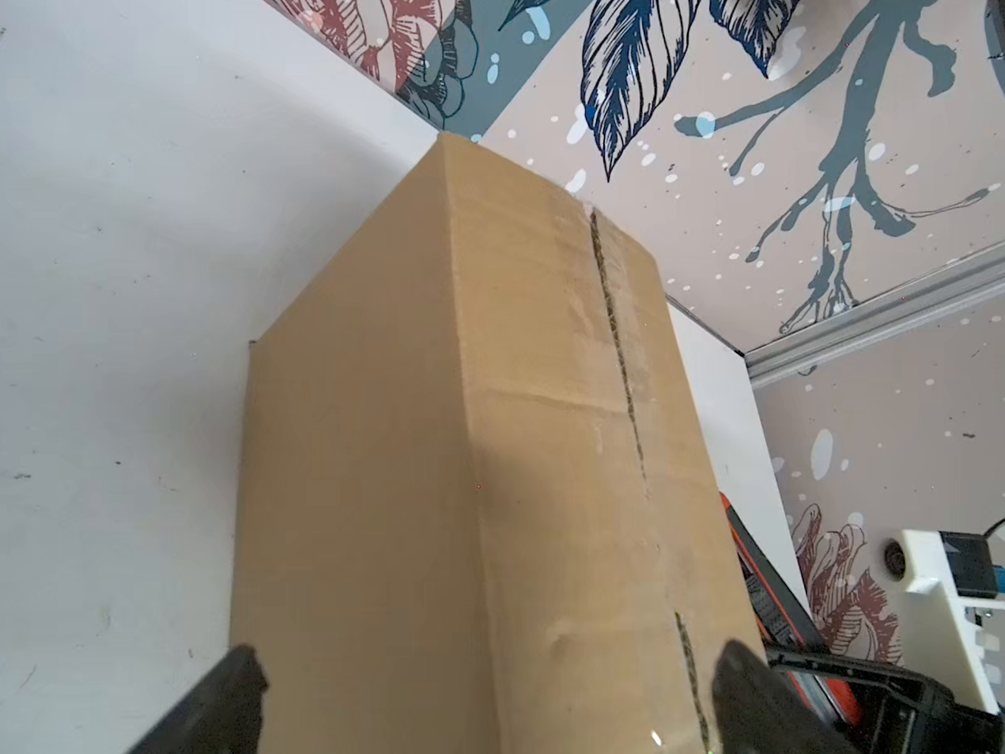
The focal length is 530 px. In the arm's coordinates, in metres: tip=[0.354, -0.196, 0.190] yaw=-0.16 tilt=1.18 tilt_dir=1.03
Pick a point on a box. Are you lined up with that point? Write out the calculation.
Box: at (490, 588)
Where the gripper would land if lowered straight down: (171, 700)
Offset right in the picture ≈ 0.017 m
Offset up in the picture ≈ 0.017 m
Picture right, in the arm's axes = (cos(yaw), sin(yaw)) = (cos(-0.16), sin(-0.16)) = (0.987, -0.159)
Picture up, in the arm's axes = (-sin(yaw), cos(yaw)) = (0.159, 0.987)
Move = offset right × picture right + offset up × picture up = 0.017 × (0.987, -0.159) + 0.017 × (0.159, 0.987) = (0.019, 0.014) m
Goal = tip + move = (0.354, -0.196) + (0.019, 0.014) = (0.373, -0.182) m
Distance to move = √(0.019² + 0.014²) = 0.024 m
Lined up (within 0.02 m)? 0.024 ≥ 0.02, so no
